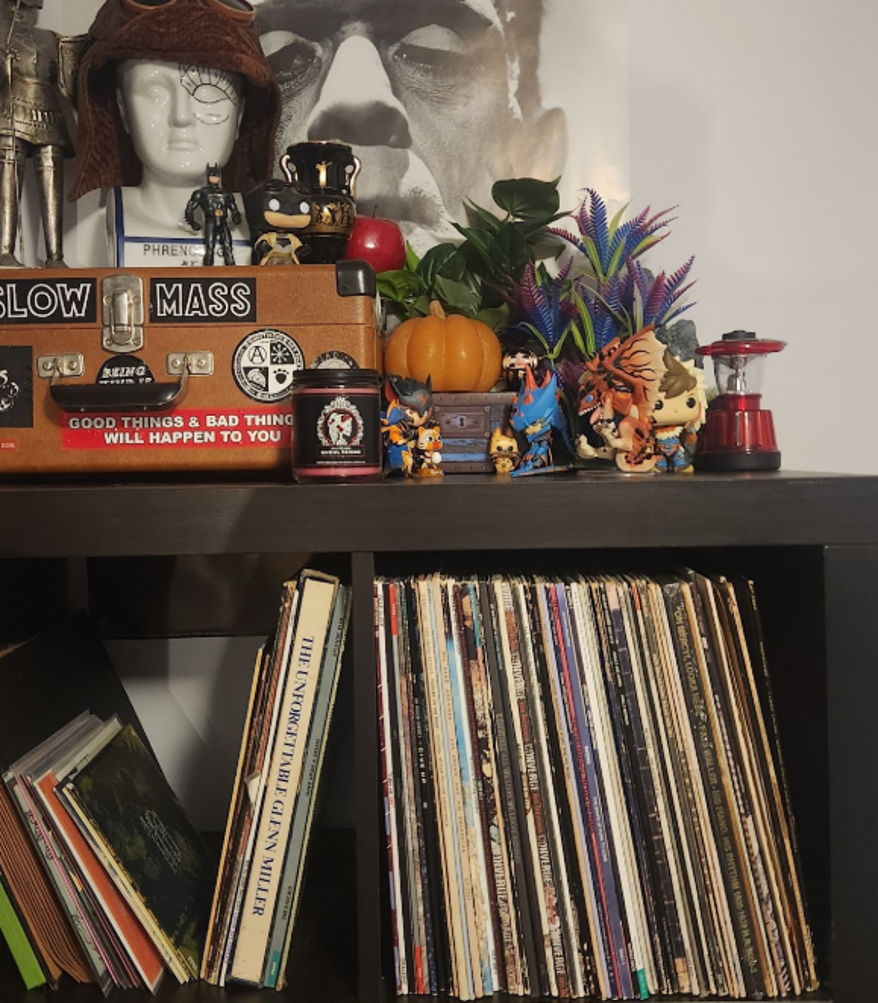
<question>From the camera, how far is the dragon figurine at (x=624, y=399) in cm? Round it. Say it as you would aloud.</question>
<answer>one hundred four centimetres</answer>
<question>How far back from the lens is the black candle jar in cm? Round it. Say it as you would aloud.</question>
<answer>ninety-seven centimetres</answer>
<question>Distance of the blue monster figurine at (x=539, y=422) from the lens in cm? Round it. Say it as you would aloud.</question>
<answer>one hundred eight centimetres</answer>
